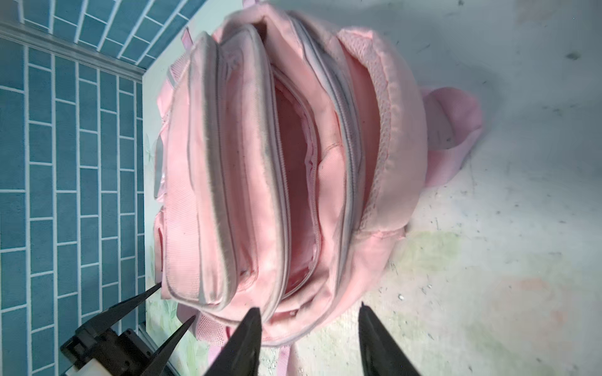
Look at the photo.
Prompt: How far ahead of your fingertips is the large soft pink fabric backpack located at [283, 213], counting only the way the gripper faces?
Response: Approximately 6.2 centimeters

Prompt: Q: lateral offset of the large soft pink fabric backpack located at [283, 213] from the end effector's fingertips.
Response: Left 1.4 centimeters

